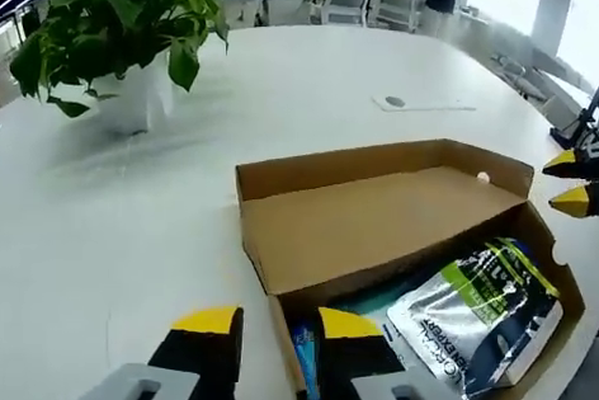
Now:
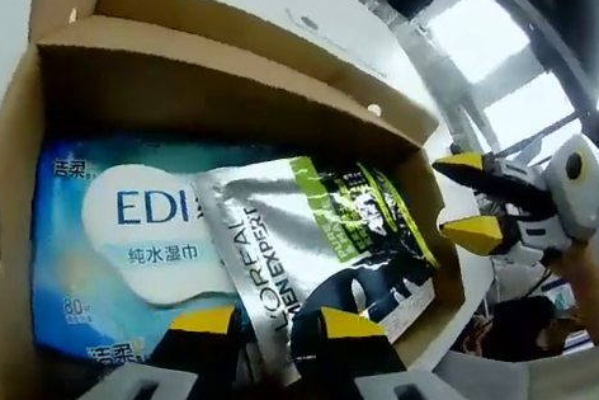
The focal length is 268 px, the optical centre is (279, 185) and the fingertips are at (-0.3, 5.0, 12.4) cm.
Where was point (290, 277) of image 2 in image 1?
[459, 350]
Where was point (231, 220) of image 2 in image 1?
[418, 330]
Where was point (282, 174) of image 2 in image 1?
[440, 285]
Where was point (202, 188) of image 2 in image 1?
[395, 318]
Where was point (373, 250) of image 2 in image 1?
[509, 308]
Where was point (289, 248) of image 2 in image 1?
[456, 332]
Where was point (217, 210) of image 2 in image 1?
[408, 327]
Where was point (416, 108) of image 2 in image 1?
[513, 163]
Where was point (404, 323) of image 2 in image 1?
[538, 348]
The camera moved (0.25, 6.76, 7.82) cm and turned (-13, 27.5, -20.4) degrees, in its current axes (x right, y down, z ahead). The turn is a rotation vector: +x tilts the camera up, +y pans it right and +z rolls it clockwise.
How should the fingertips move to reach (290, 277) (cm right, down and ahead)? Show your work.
In image 1: (459, 350)
Lens distortion: too large to triangulate
Depth by eye ≈ 12.9 cm
Right of the camera ≈ 0.5 cm
Down from the camera ≈ 4.6 cm
Offset = (right, down, depth) - fingertips = (0.5, 4.6, 12.9) - (-0.3, 5.0, 12.4) = (0.8, -0.4, 0.5) cm
Between the fingers? yes
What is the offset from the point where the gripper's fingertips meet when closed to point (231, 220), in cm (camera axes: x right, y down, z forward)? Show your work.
In image 1: (418, 330)
Lens distortion: too large to triangulate
Depth by eye ≈ 13.5 cm
Right of the camera = (x - centre x) * depth / focal length = (231 - 279) * 13.5 / 268 = -2.4 cm
Down from the camera = (y - centre y) * depth / focal length = (220 - 185) * 13.5 / 268 = 1.8 cm
Offset = (right, down, depth) - fingertips = (-2.4, 1.8, 13.5) - (-0.3, 5.0, 12.4) = (-2.1, -3.2, 1.1) cm
Between the fingers? no
